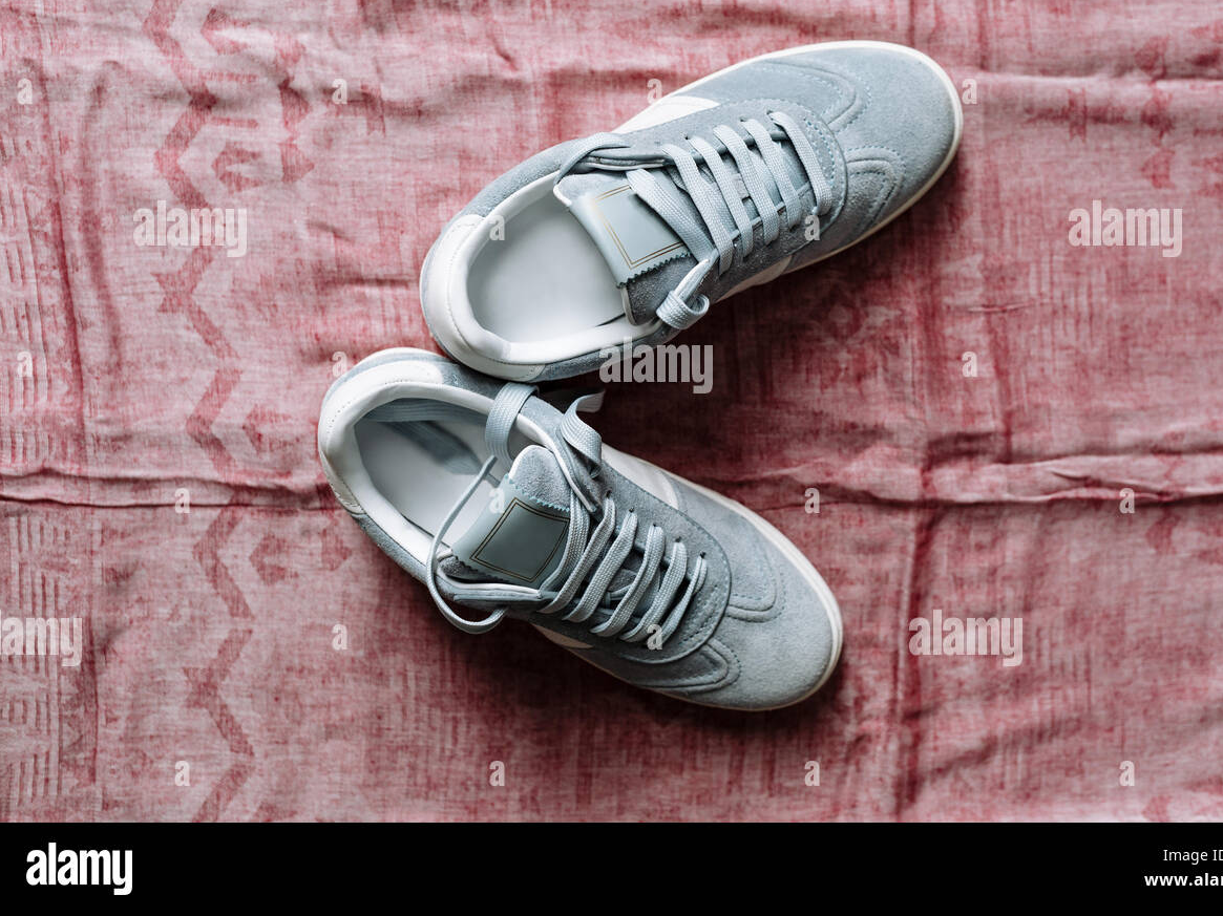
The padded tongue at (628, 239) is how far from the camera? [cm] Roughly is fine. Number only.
49
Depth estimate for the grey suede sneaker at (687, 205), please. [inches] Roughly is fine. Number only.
20
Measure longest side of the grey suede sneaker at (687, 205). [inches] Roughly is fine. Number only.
11
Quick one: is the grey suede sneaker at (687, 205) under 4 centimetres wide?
No
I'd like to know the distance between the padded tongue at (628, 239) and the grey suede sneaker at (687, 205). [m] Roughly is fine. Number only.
0.03
